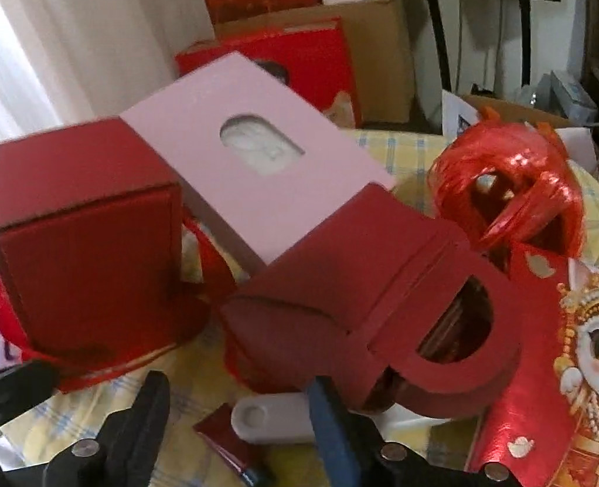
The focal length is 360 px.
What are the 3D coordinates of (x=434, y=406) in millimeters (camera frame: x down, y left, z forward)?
(59, -54, 121)

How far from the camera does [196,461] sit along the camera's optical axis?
16.6 cm

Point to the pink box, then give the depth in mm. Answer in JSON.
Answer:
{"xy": [254, 156], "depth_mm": 238}

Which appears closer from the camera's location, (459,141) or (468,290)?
(468,290)

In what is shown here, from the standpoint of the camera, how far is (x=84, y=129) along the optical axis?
207 mm

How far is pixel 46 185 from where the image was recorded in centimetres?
14.5

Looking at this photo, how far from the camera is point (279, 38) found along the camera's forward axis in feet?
1.830

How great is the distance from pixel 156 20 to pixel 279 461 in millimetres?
678

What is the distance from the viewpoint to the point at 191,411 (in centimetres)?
19.0

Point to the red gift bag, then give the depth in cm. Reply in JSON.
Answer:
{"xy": [84, 261], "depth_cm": 15.0}

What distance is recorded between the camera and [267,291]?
165 millimetres

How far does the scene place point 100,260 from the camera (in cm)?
15.6

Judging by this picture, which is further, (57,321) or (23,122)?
(23,122)

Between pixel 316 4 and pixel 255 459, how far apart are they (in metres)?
0.728

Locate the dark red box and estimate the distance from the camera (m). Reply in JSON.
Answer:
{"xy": [366, 303], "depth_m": 0.147}

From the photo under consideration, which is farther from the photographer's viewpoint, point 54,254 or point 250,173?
point 250,173

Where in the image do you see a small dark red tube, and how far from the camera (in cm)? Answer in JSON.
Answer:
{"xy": [234, 446], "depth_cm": 16.4}

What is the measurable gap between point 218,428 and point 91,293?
10.1 centimetres

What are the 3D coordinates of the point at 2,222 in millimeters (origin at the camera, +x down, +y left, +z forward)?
(-13, 125, 116)

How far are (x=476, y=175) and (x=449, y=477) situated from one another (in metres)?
0.146

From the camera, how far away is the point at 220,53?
60.4cm
